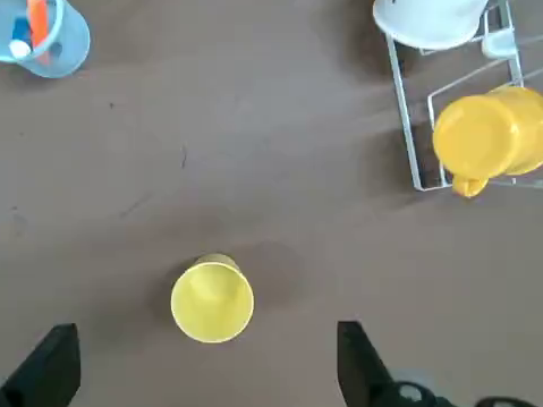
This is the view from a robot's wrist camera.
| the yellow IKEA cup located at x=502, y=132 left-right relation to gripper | right |
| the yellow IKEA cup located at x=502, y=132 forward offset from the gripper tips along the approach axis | 0.172 m |
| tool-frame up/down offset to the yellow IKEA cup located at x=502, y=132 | 0.064 m up |
